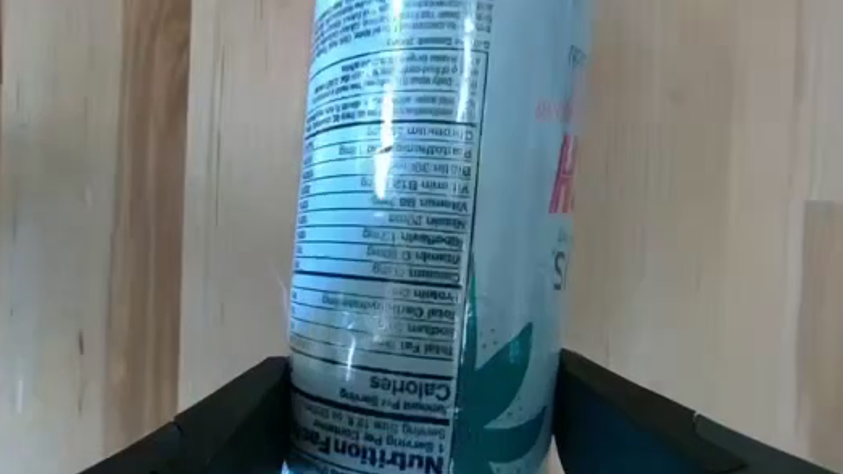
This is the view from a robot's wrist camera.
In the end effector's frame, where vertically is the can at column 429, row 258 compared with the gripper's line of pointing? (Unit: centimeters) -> up: 3.2
